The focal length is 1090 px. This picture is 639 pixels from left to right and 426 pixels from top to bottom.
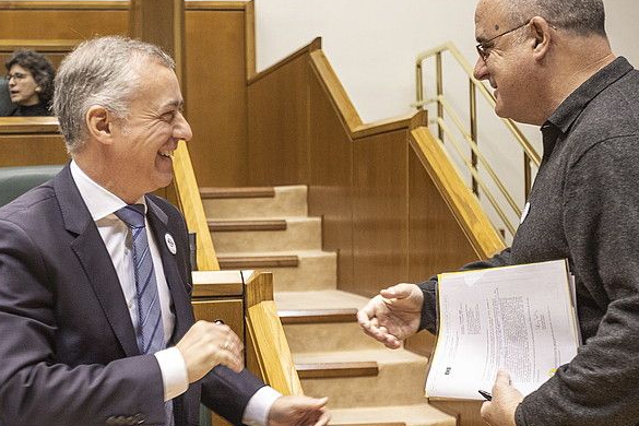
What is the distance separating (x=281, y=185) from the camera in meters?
5.92

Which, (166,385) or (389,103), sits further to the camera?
(389,103)

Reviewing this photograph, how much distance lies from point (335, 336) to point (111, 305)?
255 cm

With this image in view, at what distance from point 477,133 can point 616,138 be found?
599 centimetres

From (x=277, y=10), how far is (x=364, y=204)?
124 inches

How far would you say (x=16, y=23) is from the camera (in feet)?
22.2

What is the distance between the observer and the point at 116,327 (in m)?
1.32

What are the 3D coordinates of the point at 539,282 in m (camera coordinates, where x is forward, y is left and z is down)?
(1.35, -0.27, 0.08)

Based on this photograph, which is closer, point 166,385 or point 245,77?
point 166,385

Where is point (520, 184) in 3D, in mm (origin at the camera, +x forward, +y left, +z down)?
(7285, -1308, -186)

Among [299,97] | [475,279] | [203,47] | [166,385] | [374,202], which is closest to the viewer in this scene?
[166,385]

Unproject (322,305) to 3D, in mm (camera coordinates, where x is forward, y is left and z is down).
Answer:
(4024, -11, 341)

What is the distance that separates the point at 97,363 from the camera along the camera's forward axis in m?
1.32

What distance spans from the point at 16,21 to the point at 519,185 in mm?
3393

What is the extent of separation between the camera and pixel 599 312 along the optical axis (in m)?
1.33

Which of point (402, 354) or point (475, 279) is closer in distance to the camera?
point (475, 279)

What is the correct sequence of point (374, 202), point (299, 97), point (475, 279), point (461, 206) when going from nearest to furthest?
point (475, 279) → point (461, 206) → point (374, 202) → point (299, 97)

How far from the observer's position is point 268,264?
442cm

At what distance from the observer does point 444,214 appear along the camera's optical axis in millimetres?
3521

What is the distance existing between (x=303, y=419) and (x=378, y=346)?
2.49 m

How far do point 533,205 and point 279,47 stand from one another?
580cm

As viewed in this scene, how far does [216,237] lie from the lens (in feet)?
15.2

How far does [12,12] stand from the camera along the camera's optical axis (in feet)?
22.2
